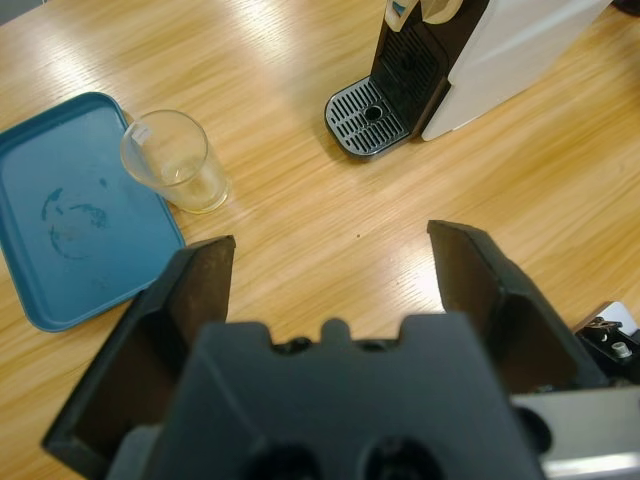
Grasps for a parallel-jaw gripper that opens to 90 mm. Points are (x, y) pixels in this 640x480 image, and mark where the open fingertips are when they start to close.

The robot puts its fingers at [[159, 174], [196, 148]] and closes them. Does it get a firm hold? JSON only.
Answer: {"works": false, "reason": "too_narrow"}

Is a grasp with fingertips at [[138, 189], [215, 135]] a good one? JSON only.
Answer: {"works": true}

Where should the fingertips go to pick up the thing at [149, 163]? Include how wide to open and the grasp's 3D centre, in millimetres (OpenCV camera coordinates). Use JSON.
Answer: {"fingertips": [[141, 194], [216, 135]], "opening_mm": 90, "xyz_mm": [-140, -90, 282]}

